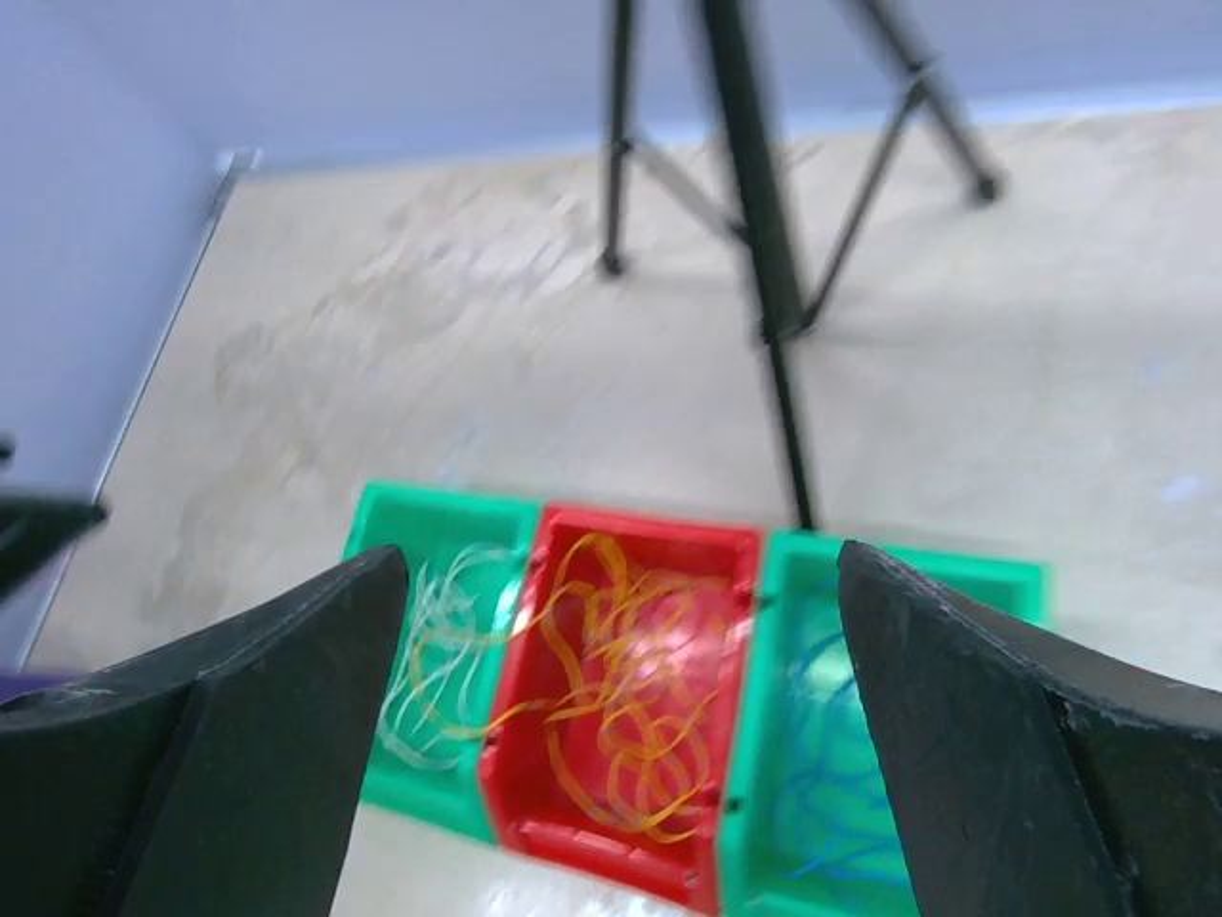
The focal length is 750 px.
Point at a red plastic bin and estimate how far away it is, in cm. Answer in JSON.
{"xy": [694, 631], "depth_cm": 42.7}
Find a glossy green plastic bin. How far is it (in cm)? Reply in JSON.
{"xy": [434, 526], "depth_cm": 47.0}
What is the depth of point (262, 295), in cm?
65.9
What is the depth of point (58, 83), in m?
0.64
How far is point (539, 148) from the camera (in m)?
0.61
